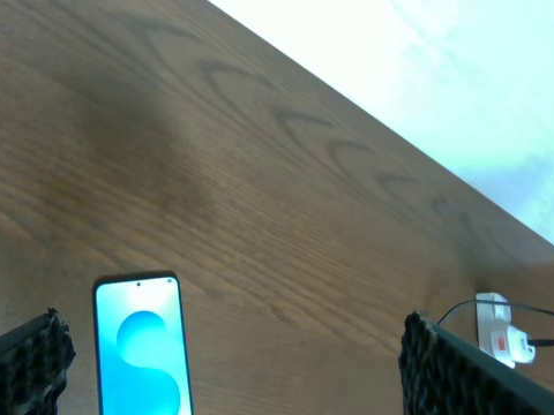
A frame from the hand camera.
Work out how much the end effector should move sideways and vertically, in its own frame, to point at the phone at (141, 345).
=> left: 0.082 m and down: 0.169 m
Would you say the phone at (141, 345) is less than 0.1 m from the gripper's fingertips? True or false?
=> false
